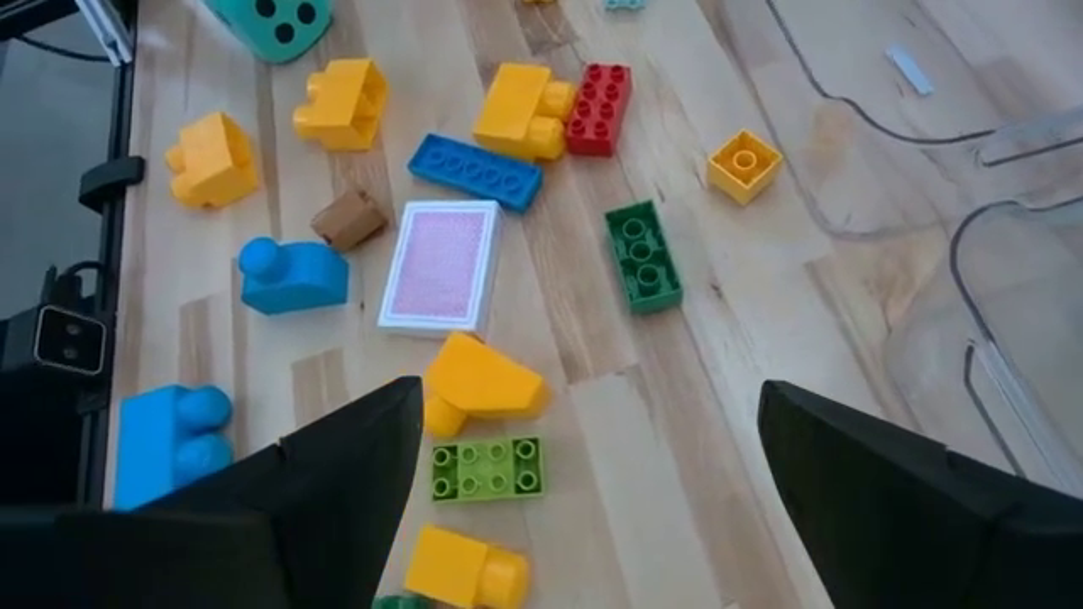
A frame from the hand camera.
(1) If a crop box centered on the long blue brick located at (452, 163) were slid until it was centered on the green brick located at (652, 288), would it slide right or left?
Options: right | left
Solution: right
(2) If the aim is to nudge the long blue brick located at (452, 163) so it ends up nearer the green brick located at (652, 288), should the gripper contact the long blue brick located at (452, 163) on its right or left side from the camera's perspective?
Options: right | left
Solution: left
